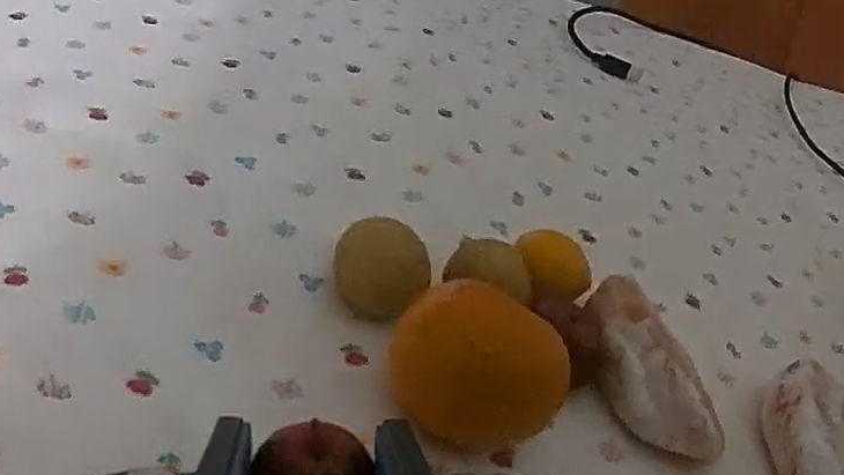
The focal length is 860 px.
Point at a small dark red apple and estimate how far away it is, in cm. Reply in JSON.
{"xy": [311, 473], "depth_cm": 13.3}
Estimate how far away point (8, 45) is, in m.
0.302
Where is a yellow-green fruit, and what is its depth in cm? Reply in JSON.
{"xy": [382, 259], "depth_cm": 22.6}
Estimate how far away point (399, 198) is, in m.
0.287
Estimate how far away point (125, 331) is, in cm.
20.4
